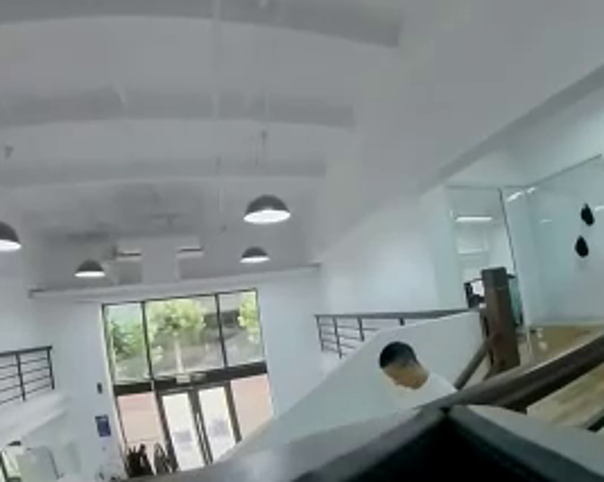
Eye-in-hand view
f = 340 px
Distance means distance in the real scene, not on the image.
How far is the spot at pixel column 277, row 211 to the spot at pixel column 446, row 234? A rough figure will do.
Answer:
Around 2.0 metres
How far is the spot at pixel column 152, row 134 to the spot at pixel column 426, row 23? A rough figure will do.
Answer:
Around 3.8 metres
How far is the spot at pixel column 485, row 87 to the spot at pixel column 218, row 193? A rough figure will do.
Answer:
Around 5.2 metres
